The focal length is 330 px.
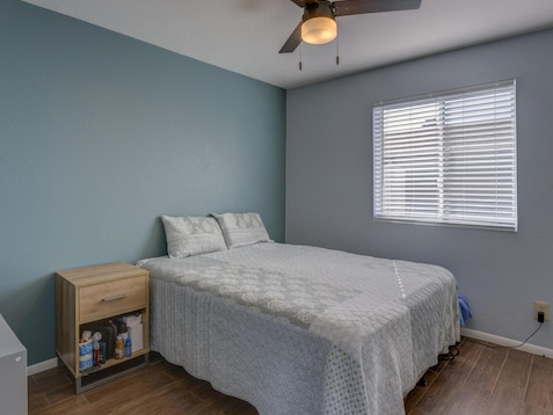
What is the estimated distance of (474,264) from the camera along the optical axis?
2.77 metres

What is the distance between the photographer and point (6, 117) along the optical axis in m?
2.13

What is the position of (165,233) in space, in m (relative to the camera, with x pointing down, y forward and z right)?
(0.23, 2.95, -0.97)

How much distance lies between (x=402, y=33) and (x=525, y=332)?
250cm

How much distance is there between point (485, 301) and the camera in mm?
2742

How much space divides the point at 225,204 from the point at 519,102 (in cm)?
273

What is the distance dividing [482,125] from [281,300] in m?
2.25

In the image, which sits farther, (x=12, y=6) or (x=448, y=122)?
(x=448, y=122)

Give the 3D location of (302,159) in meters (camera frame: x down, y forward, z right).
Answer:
(-0.58, 3.96, 0.31)

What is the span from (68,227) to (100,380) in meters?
1.05

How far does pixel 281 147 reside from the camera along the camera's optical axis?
13.4ft

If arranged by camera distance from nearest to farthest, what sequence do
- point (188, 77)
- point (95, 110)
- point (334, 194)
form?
1. point (95, 110)
2. point (188, 77)
3. point (334, 194)

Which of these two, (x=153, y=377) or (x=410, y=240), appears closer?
(x=153, y=377)

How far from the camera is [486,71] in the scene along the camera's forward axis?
8.70 feet

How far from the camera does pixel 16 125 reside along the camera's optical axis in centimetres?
217

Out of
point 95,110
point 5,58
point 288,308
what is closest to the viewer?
point 288,308

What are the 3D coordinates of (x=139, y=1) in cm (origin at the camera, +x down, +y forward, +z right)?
(-134, 214, -89)

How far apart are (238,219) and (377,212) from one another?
142 centimetres

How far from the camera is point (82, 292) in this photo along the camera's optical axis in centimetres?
207

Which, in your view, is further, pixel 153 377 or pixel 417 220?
pixel 417 220

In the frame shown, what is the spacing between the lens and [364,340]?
142cm

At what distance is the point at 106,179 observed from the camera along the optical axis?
2587mm

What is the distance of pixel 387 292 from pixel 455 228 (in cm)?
138
